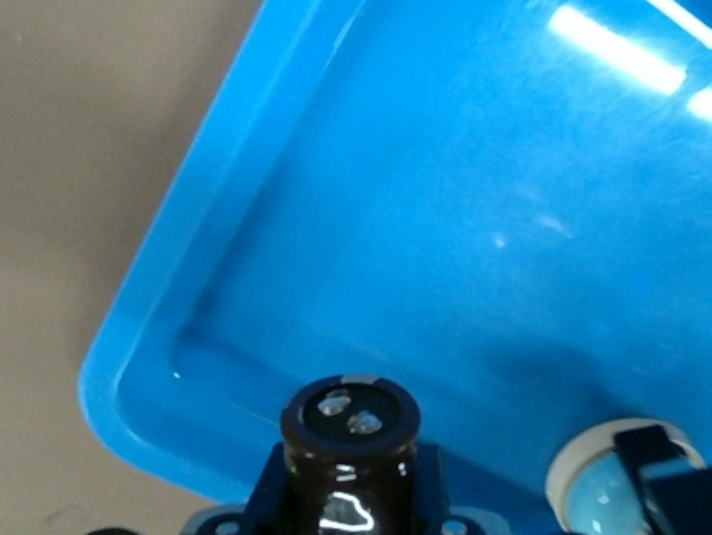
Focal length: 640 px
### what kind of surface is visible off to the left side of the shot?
It's a plain tan or brownish surface.

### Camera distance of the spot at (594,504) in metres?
0.241 m

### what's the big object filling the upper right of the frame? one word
Tray

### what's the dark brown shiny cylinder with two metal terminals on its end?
an electrolytic capacitor

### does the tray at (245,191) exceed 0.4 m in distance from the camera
nope

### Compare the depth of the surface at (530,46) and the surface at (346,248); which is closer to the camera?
the surface at (530,46)

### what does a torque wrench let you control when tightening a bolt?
how much torque is applied

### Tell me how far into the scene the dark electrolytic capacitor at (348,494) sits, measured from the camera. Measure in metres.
0.129 m

